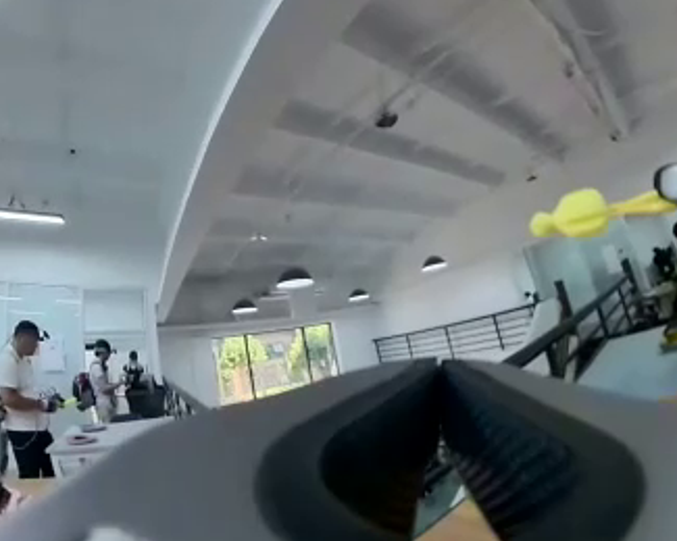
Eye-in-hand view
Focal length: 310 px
Of the point at (521, 267) and the point at (573, 134), the one in front from the camera's view is the point at (573, 134).
The camera's distance to the point at (463, 140) comes out to 406 centimetres.
The actual distance between the point at (521, 1) and the point at (573, 134) is close to 345 centimetres.
